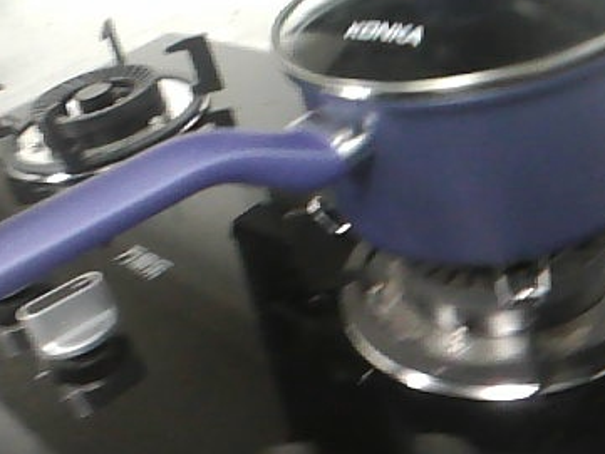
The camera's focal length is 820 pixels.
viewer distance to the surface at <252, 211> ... 55.7 centimetres
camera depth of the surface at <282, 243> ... 51.3 centimetres
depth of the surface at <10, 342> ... 49.7 centimetres
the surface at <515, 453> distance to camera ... 33.2 centimetres
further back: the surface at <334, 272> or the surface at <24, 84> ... the surface at <24, 84>
